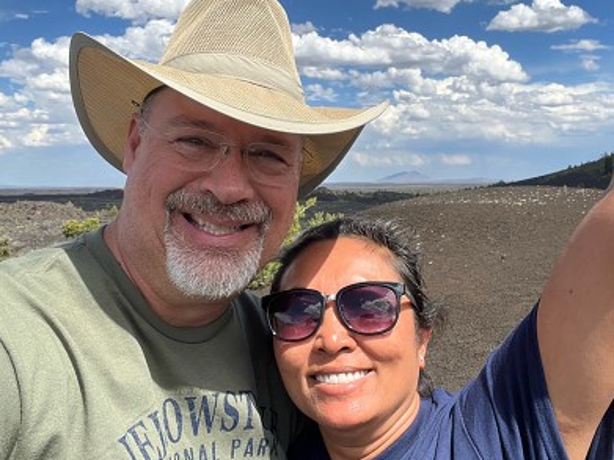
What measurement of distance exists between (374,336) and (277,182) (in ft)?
1.71

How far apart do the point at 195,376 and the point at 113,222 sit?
21.0 inches

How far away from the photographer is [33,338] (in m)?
1.69

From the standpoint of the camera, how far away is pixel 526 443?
1.84 m

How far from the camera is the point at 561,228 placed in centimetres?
1587

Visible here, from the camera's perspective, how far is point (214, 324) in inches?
83.9

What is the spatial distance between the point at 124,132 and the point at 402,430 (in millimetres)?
1491

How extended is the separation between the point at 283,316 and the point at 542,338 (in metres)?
0.73

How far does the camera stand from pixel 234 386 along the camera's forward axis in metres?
2.05

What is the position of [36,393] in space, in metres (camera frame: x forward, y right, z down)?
(1.61, -0.58, 0.35)

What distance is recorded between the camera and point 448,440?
199cm

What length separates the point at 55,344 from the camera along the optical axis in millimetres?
1727

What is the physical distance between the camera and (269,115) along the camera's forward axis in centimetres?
205

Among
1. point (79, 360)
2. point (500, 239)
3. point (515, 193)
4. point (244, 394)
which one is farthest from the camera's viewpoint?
point (515, 193)

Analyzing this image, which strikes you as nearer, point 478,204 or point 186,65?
point 186,65

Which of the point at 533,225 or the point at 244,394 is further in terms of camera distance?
the point at 533,225

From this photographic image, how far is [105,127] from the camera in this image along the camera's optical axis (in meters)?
2.81

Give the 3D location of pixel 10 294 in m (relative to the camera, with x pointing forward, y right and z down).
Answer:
(1.75, -0.69, 0.15)

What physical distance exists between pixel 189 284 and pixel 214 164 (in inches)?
14.0

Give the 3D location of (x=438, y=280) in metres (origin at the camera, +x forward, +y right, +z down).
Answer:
(13.63, 2.40, 0.91)

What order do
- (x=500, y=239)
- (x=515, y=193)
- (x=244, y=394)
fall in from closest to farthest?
1. (x=244, y=394)
2. (x=500, y=239)
3. (x=515, y=193)

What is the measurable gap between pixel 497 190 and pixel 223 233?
19.6m

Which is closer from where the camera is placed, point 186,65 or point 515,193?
point 186,65
